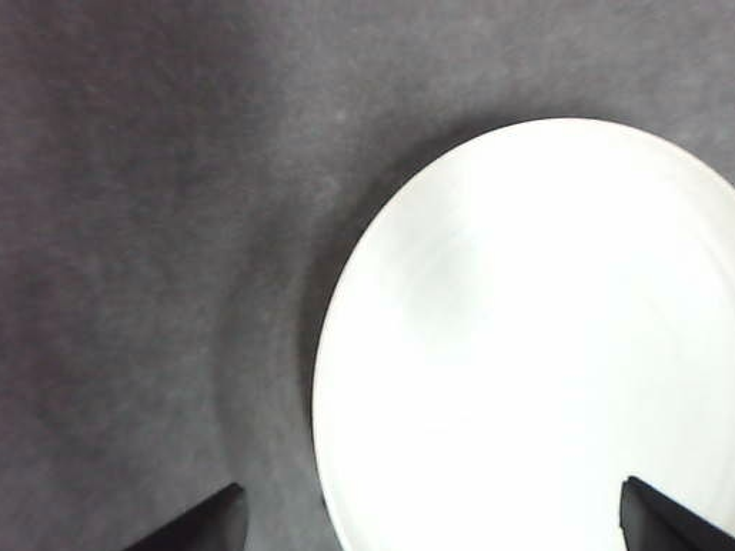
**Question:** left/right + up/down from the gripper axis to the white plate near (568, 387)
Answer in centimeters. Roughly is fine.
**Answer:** right: 5 centimeters and down: 3 centimeters

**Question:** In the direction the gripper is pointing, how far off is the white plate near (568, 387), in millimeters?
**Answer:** around 123 millimeters

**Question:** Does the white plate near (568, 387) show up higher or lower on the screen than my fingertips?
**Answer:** higher

